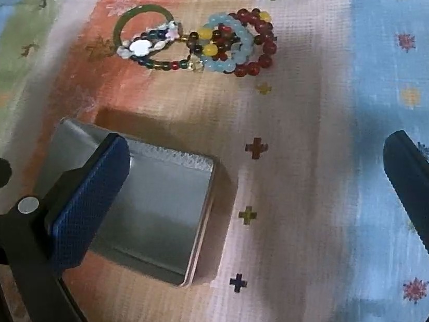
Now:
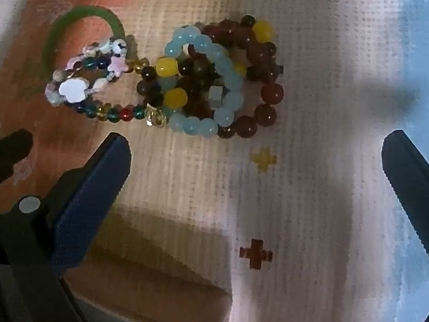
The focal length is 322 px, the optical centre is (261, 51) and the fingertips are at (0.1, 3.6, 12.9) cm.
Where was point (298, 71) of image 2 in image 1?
[286, 38]
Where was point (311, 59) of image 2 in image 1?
[294, 31]
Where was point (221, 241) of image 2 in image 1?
[233, 139]
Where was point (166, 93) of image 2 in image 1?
[204, 47]
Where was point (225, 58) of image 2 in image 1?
[242, 28]
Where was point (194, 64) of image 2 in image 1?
[222, 32]
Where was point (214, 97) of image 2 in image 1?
[234, 49]
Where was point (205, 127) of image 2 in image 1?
[228, 64]
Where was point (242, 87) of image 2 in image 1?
[252, 45]
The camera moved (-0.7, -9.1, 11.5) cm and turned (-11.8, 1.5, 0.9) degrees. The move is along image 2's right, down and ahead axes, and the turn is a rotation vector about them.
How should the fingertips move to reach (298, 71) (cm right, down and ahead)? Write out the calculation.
Same point in image 1: (286, 38)
Lens distortion: small
Without the rotation = (286, 38) rotated by (11.8, -1.5, -0.9) degrees = (277, -30)
Shift in y = -30 - 71 = -101 px
Pixels from centre = -30 - 51 = -81 px
Depth = (focal length · move down - pixels from centre · move ahead) / shift = (322 · (-9.1) - (-81) · 11.5) / (-101) = (-2930.2 - (-931.5)) / (-101) = -1998.7 / (-101) = 19.8 cm
Right of the camera = (x - centre x) · depth / focal length = (298 - 261) · 19.8 / 322 = 2.3 cm
Down from the camera = (y - centre y) · depth / focal length = (71 - 51) · 19.8 / 322 = 1.2 cm
From the fingertips = (right, down, depth) - fingertips = (2.3, 1.2, 19.8) - (0.1, 3.6, 12.9) = (2.2, -2.4, 6.9) cm
Between the fingers? no
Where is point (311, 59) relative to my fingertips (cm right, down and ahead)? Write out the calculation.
Same point in image 1: (294, 31)
Lens distortion: small
Without the rotation = (294, 31) rotated by (11.8, -1.5, -0.9) degrees = (286, -38)
Shift in y = -38 - 59 = -97 px
Pixels from centre = -38 - 51 = -89 px
Depth = (focal length · move down - pixels from centre · move ahead) / shift = (322 · (-9.1) - (-89) · 11.5) / (-97) = (-2930.2 - (-1023.5)) / (-97) = -1906.7 / (-97) = 19.7 cm
Right of the camera = (x - centre x) · depth / focal length = (311 - 261) · 19.7 / 322 = 3.1 cm
Down from the camera = (y - centre y) · depth / focal length = (59 - 51) · 19.7 / 322 = 0.5 cm
From the fingertips = (right, down, depth) - fingertips = (3.1, 0.5, 19.7) - (0.1, 3.6, 12.9) = (3.0, -3.1, 6.8) cm
Between the fingers? no
